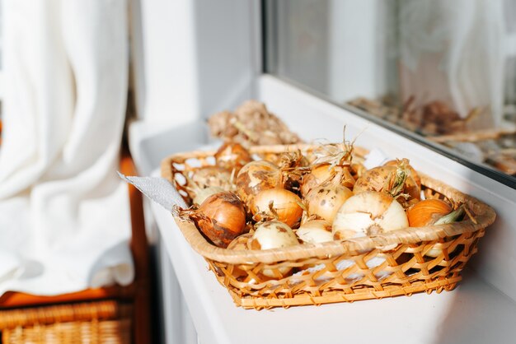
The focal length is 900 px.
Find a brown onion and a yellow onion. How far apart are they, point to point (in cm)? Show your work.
Brown onion: at (221, 218), depth ≈ 92.4 cm
Yellow onion: at (368, 216), depth ≈ 87.8 cm
Gap in the image plane ≈ 14.6 cm
Depth gap = 92.4 - 87.8 = 4.6 cm
Total distance = √(gap in the image plane² + depth gap²) = √(14.6² + 4.6²) = 15.3 cm
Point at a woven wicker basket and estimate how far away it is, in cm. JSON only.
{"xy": [340, 256], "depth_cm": 84.2}
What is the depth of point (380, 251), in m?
0.852
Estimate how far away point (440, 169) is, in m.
1.046
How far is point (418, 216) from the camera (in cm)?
90.1
